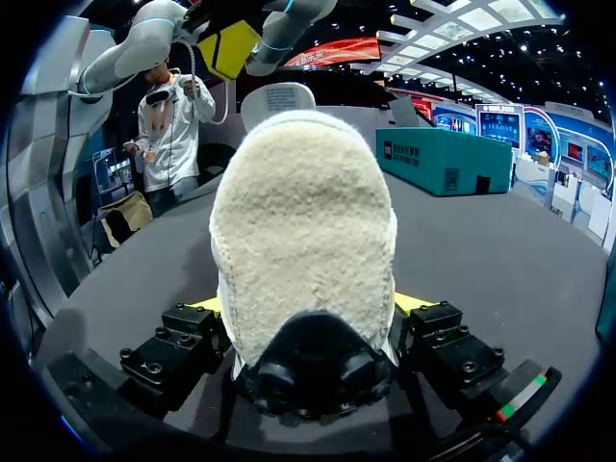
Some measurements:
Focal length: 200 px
The camera is separated from the spot at pixel (474, 138) by 30.9 centimeters.
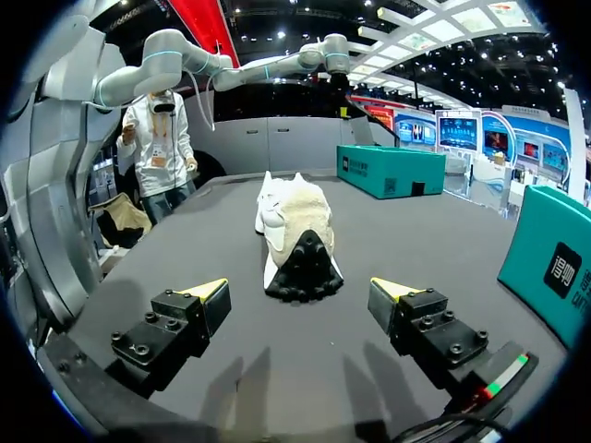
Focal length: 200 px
The camera is separated from the spot at pixel (187, 205) by 56.2 centimeters.
